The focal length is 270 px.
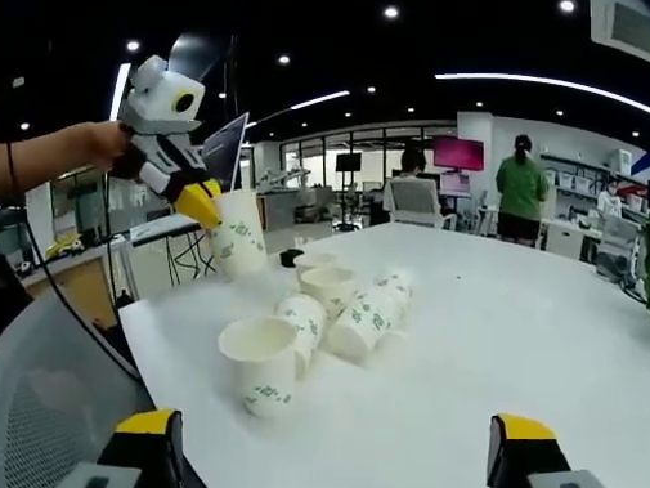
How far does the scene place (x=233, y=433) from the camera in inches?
7.25

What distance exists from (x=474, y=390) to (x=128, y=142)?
42.3cm

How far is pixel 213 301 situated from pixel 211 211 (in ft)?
0.77

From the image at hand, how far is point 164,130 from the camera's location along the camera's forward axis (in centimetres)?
22.7

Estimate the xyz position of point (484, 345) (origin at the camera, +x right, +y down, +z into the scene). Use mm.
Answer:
(196, 120, 273)

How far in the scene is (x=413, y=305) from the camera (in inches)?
14.69

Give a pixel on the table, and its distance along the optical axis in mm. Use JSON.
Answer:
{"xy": [539, 341], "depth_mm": 258}

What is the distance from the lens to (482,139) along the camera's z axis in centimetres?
352.9

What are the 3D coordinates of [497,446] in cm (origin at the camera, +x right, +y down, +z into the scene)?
(6.3, 7.1, 6.2)

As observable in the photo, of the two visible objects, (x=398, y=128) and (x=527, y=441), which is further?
(x=398, y=128)

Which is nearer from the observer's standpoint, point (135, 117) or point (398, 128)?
point (135, 117)

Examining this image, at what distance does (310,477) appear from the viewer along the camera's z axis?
0.15 metres

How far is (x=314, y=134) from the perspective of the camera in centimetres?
476.8

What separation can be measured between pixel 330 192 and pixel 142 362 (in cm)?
409.5

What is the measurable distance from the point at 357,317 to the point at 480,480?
216 millimetres

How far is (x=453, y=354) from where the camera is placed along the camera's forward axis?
267mm

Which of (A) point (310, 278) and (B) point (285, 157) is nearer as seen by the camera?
(A) point (310, 278)

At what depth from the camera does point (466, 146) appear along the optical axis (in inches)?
129.14
